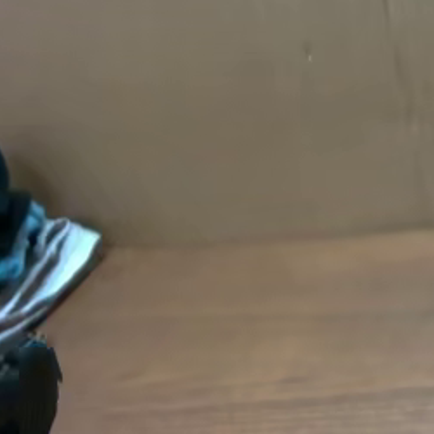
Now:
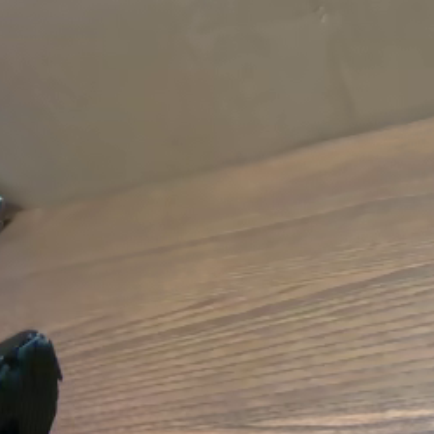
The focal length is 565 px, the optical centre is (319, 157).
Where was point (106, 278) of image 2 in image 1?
[199, 336]
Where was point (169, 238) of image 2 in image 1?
[254, 306]
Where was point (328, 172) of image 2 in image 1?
[401, 265]
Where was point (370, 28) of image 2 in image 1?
out of view
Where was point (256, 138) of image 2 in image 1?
[335, 217]
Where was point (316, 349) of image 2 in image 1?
out of view
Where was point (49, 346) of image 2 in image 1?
on the gripper
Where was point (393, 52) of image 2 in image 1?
out of view
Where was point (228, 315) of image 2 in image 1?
[311, 396]
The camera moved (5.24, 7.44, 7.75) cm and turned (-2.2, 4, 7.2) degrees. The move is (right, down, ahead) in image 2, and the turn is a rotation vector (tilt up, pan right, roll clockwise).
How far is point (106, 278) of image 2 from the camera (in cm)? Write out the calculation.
Same point in image 1: (199, 336)
Lens distortion: small
Without the rotation = (199, 336) rotated by (2.2, -4, -7.2) degrees = (181, 331)
Parallax in x = 181 − 106 = 75 px
Pixels from centre = 181 − 319 = -138 px
Depth = (focal length × move right − pixels from centre × move ahead) / parallax = (565 × 5.24 − (-138) × 7.75) / 75 = (2960.6 − (-1069.5)) / 75 = 4030.1 / 75 = 53.7 cm
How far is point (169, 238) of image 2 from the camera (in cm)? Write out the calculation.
Same point in image 1: (254, 306)
Lens distortion: small
Without the rotation = (254, 306) rotated by (2.2, -4, -7.2) degrees = (232, 294)
Parallax in x = 232 − 169 = 63 px
Pixels from centre = 232 − 319 = -87 px
Depth = (focal length × move right − pixels from centre × move ahead) / parallax = (565 × 5.24 − (-87) × 7.75) / 63 = (2960.6 − (-674.25)) / 63 = 3634.85 / 63 = 57.7 cm
